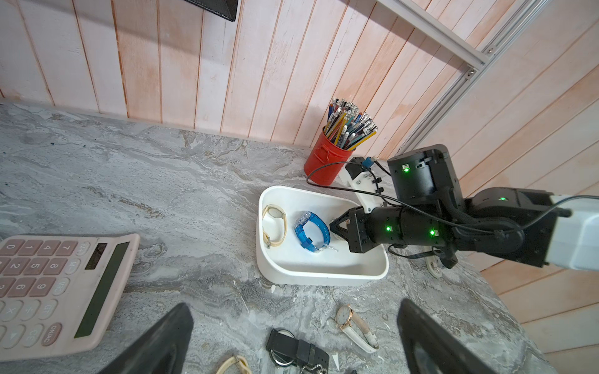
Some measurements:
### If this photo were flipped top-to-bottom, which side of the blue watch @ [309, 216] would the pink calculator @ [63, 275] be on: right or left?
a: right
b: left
b

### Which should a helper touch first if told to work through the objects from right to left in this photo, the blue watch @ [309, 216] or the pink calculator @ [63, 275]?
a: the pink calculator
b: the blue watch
b

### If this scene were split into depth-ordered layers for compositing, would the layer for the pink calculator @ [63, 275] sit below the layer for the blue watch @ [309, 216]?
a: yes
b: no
b

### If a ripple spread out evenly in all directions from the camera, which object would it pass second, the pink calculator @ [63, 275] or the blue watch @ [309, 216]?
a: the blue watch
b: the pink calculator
a

